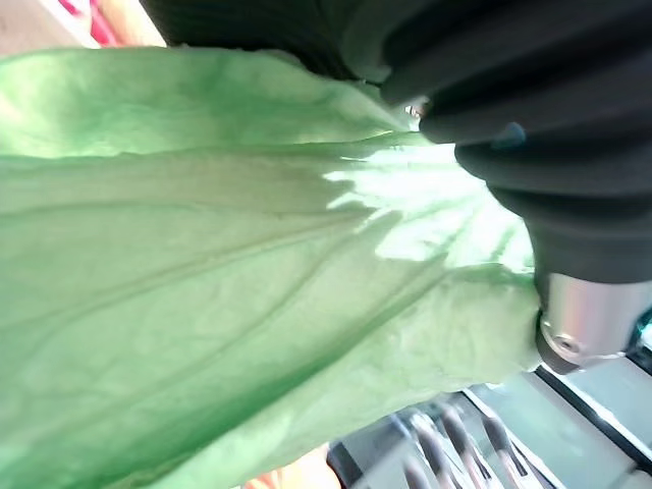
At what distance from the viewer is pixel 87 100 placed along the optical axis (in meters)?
0.149

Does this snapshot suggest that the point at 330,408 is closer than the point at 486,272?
Yes

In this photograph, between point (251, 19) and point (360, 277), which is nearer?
point (251, 19)

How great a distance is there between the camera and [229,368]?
6.3cm

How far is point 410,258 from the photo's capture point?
102 mm

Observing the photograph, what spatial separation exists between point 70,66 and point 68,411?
15.4 cm

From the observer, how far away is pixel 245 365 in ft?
0.209

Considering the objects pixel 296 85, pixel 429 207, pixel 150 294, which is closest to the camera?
pixel 150 294

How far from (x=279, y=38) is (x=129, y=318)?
0.232 feet

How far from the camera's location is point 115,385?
59mm

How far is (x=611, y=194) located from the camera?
66 mm

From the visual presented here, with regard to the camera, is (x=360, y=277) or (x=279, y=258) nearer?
(x=279, y=258)

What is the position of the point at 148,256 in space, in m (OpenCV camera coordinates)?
(-0.036, -0.001, 0.063)

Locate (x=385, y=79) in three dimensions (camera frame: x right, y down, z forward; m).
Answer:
(0.012, -0.043, 0.075)

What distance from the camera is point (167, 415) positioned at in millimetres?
62

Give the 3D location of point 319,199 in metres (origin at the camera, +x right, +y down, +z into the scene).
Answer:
(-0.003, -0.016, 0.079)

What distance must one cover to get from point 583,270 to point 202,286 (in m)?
0.107

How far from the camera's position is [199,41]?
0.285 feet

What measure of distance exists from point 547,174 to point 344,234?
0.054 metres

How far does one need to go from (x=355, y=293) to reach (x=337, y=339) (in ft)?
0.060

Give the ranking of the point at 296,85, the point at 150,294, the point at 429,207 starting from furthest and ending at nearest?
the point at 429,207 → the point at 296,85 → the point at 150,294

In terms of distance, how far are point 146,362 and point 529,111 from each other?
0.290 ft

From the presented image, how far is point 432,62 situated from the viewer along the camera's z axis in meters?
0.069
